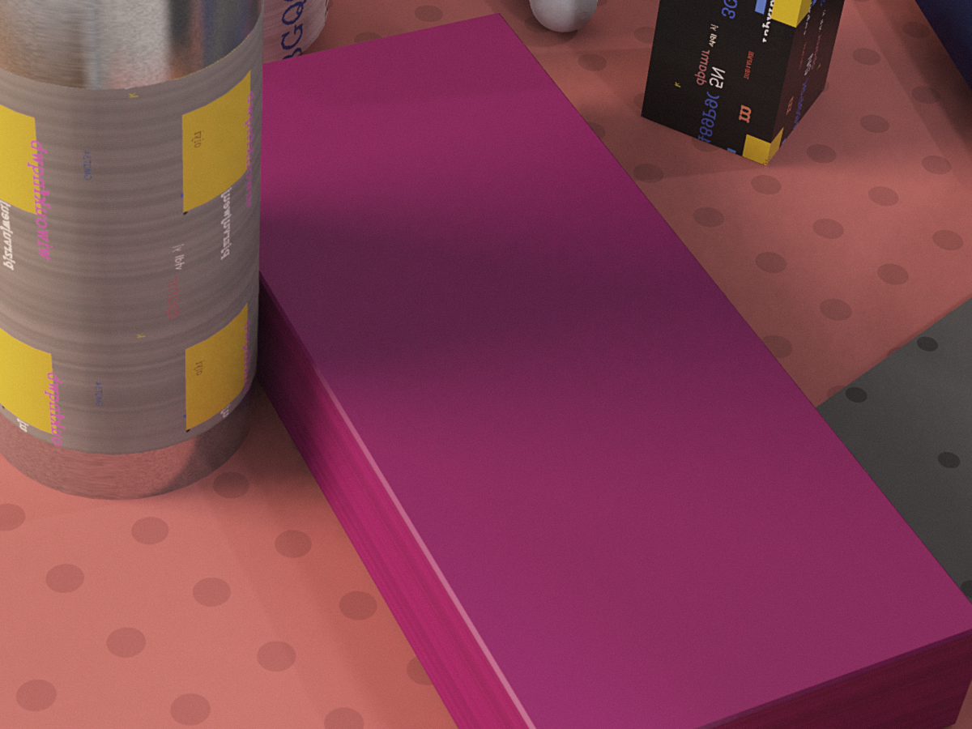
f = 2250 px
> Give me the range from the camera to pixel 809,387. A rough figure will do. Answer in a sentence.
Pixel 809,387 sits about 22 in away.
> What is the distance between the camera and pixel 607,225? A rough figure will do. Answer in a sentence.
The camera is 21 in from pixel 607,225.
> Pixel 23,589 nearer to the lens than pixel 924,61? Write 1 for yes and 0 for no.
1
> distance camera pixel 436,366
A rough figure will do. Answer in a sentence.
That's 20 in.
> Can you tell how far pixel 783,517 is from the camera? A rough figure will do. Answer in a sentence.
The depth is 19 in.
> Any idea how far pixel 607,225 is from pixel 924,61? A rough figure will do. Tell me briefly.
Somewhere around 6 in.
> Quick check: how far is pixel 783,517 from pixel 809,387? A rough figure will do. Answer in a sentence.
My estimate is 3 in.
